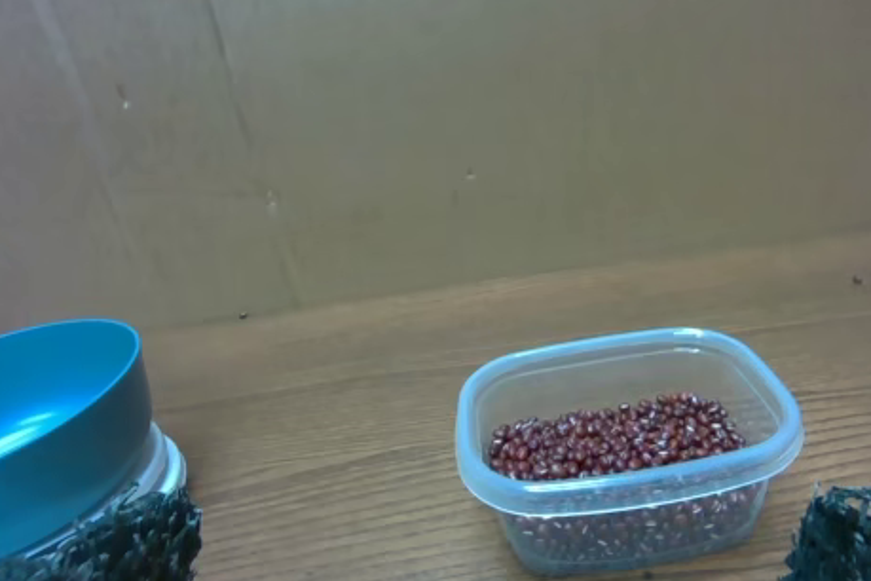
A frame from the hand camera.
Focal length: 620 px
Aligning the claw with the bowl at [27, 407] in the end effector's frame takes 31.1 cm to the left and 15.8 cm down.
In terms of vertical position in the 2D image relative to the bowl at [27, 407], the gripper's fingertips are further down.
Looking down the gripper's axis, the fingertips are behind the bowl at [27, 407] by 26.0 cm.
